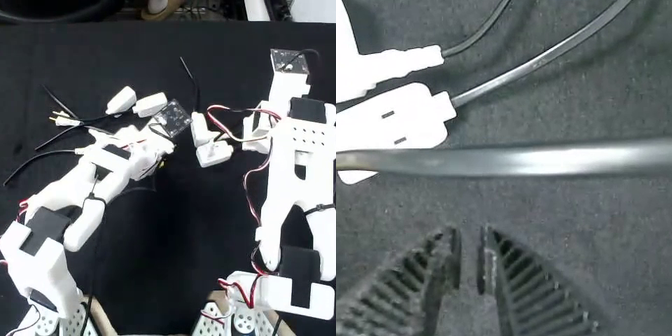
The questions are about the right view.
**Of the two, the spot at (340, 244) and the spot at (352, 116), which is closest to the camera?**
the spot at (352, 116)

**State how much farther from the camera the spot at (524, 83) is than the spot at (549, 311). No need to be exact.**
around 108 millimetres

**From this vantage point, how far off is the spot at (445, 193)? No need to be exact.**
around 212 millimetres

